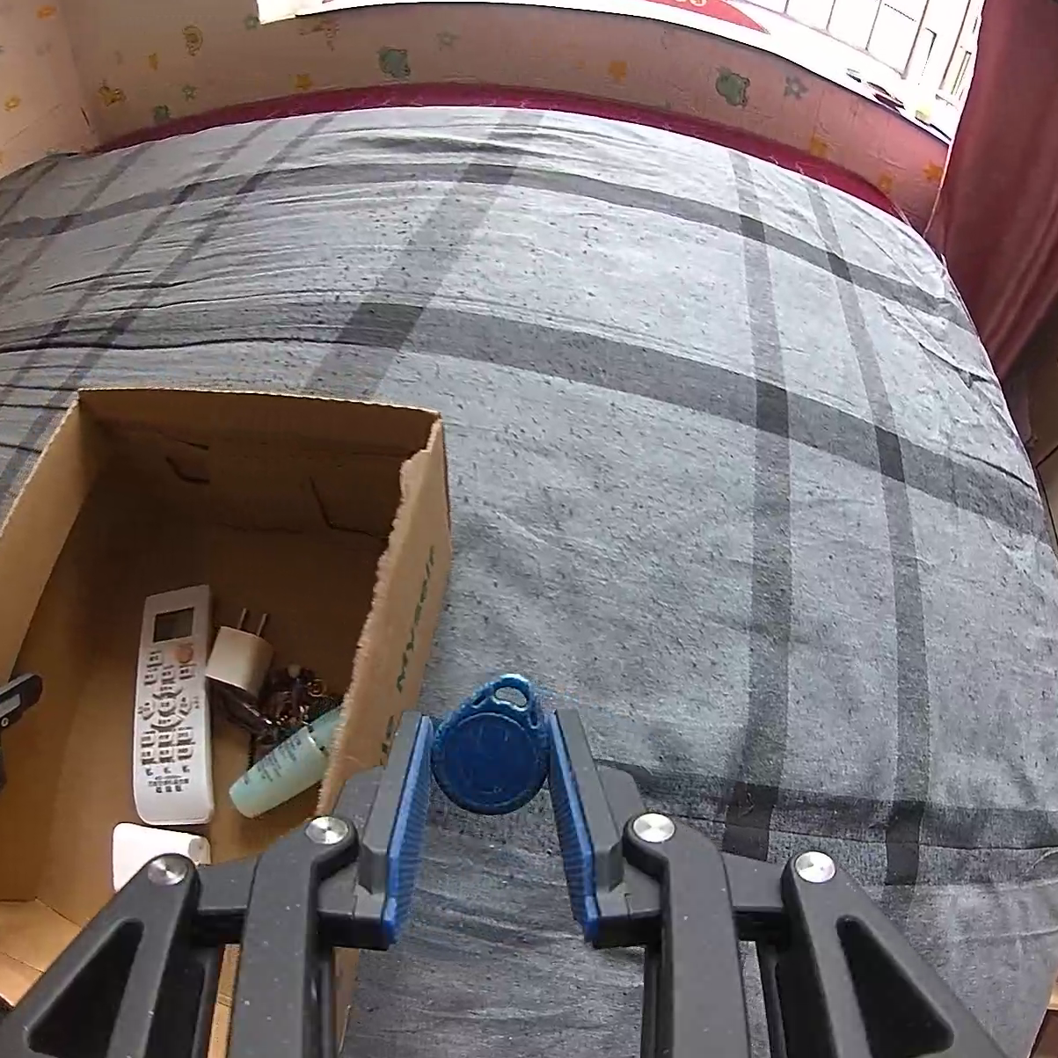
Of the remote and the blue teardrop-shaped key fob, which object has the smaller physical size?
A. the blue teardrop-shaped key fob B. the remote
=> A. the blue teardrop-shaped key fob
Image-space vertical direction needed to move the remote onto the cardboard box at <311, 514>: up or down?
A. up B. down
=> A. up
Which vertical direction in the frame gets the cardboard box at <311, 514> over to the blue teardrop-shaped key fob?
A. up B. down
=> B. down
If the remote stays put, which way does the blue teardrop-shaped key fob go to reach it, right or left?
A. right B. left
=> B. left
